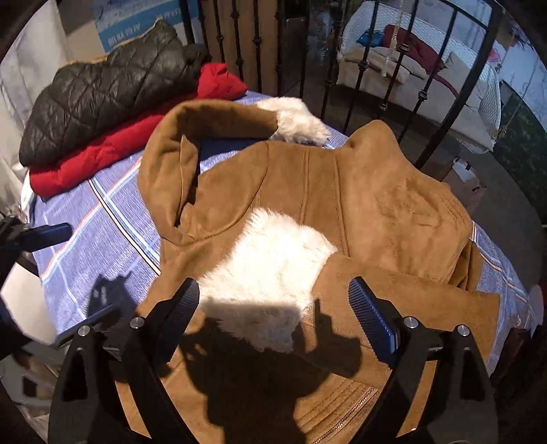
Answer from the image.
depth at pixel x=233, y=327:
19.2cm
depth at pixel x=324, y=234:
23.9cm
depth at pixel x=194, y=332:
19.0cm
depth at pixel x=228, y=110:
27.1cm
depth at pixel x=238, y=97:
40.9cm
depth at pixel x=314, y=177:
27.4cm
